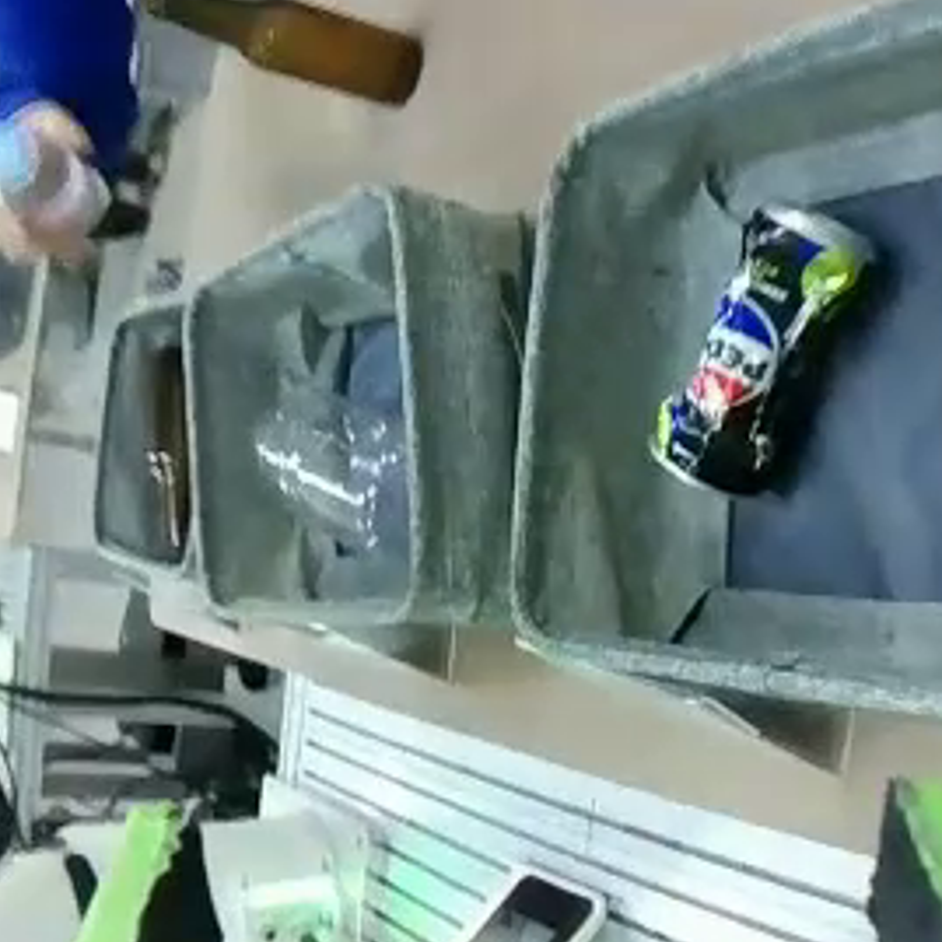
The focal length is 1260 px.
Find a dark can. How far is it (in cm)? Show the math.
Location: (761, 344)
Opposite edges: (702, 484), (822, 219)
Apparent span = √((822 - 702)² + (484 - 219)²) = 291 px
Physical span ≈ 11.3 cm
Distance = focal length · physical span / apparent span = 1260 · 11.3 / 291 = 48.9 cm
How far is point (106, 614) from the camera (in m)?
3.211
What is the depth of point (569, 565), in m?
0.525
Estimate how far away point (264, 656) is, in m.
0.952
